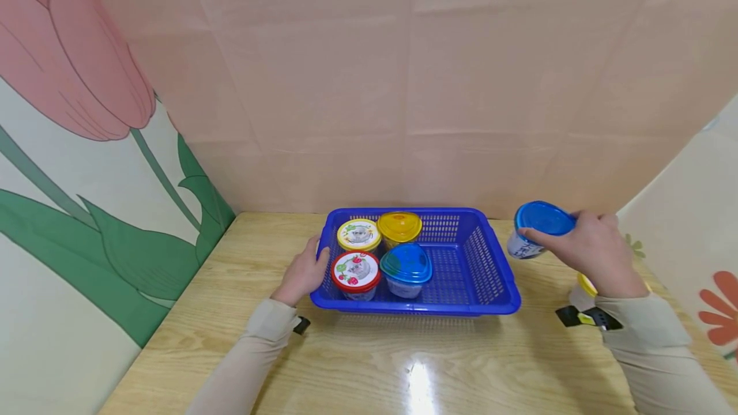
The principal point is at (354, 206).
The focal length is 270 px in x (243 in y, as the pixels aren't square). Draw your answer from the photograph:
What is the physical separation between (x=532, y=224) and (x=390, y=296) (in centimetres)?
30.3

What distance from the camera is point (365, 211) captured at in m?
0.653

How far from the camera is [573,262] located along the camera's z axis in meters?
0.366

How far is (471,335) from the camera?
497 mm

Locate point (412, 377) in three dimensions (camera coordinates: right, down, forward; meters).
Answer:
(0.095, 0.312, 0.449)

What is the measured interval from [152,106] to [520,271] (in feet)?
2.777

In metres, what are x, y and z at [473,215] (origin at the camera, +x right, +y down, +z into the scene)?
(0.265, 0.021, 0.608)

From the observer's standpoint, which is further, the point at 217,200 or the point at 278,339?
the point at 217,200

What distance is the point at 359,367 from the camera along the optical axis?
0.468 meters

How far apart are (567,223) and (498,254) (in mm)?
125

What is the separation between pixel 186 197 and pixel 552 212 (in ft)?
2.410

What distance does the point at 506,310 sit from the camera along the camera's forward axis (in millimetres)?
434

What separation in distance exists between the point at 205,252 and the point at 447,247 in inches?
23.49

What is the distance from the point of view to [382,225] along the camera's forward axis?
1.922 feet

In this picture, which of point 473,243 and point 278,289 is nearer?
point 278,289

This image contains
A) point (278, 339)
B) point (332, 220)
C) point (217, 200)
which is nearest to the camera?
point (278, 339)

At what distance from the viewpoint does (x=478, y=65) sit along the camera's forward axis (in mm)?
459

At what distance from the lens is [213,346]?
51.1 cm

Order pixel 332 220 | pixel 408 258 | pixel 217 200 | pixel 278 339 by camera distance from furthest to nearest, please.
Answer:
pixel 217 200 → pixel 332 220 → pixel 408 258 → pixel 278 339

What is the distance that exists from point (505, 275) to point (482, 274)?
0.079m

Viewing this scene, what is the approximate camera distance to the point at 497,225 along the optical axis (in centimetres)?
74.2

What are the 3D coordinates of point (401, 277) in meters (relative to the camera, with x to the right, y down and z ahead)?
(0.085, 0.140, 0.489)

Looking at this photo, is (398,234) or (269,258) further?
(269,258)
